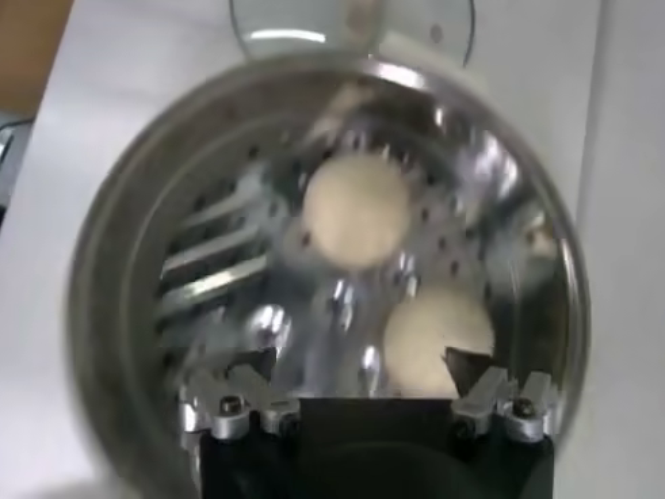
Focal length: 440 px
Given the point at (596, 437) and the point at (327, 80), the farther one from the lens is the point at (596, 437).
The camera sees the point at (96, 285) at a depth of 25.0 cm.
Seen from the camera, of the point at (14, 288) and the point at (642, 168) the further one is the point at (642, 168).
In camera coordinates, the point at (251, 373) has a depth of 17.3 cm.
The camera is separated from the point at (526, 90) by 52.5 cm.
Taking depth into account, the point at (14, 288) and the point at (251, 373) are 37.2 cm apart.
